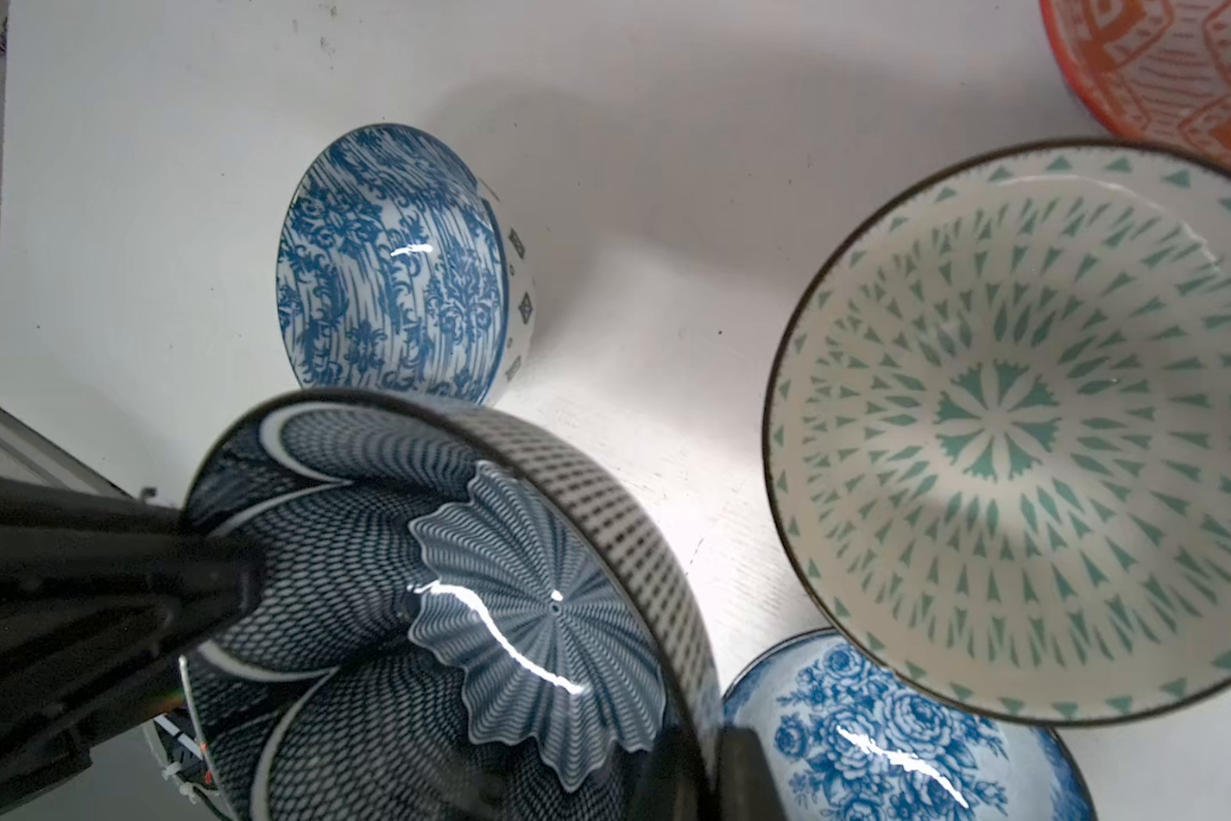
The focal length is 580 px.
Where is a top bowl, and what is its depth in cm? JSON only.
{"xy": [1078, 403], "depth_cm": 15.7}
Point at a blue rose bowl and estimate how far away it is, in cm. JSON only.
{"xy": [934, 803], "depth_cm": 21.4}
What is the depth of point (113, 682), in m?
0.103
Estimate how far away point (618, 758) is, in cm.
12.6
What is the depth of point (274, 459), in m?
0.107
